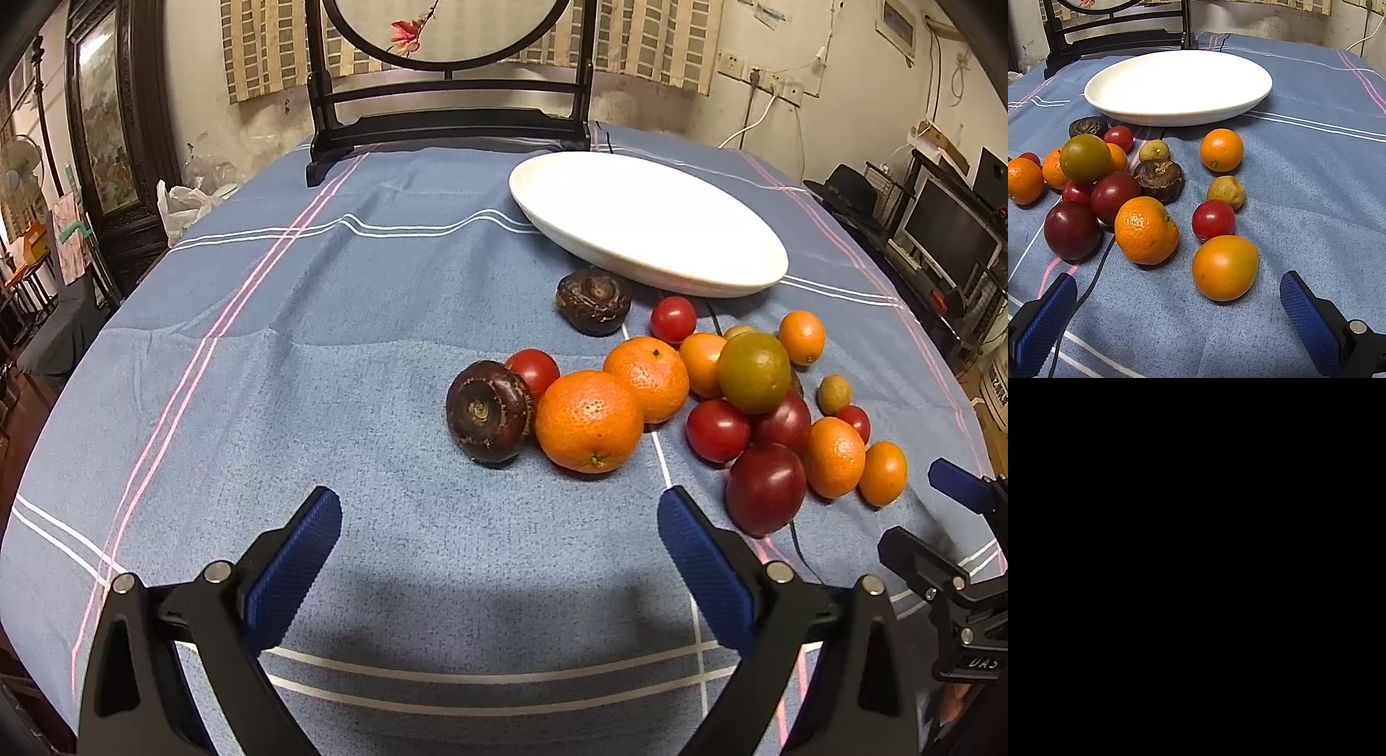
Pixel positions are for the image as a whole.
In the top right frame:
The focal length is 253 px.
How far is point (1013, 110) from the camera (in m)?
0.384
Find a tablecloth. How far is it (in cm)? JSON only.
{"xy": [1343, 211], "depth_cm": 17.9}
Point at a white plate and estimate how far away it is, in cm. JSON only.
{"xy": [1179, 88], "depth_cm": 34.4}
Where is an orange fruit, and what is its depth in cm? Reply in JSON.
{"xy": [1224, 267], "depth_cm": 12.8}
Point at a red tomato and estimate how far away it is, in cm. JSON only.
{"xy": [1213, 220], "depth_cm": 15.9}
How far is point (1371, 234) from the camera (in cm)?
16.0
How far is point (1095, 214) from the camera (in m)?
0.174
